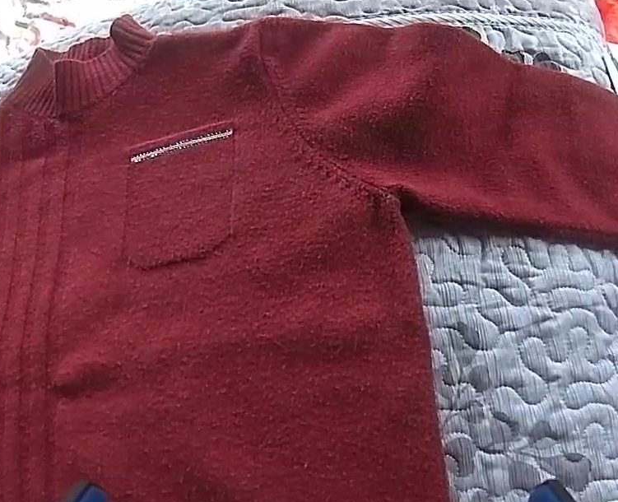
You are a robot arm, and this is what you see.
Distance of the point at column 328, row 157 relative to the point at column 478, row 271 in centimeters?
Somewhere around 12.5 cm.
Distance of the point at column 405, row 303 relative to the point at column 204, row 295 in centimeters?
Somewhere around 12.5 cm.
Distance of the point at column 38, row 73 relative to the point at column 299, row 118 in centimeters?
Somewhere around 27.2 cm.
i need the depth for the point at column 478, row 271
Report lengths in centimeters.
That's 31.5 cm.
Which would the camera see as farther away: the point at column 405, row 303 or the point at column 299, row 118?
The point at column 299, row 118 is the farther one.
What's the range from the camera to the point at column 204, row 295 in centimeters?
Somewhere near 31.6 cm.
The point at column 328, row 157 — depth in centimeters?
About 34.4 cm from the camera.
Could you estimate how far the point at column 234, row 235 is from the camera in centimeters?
About 33.1 cm.
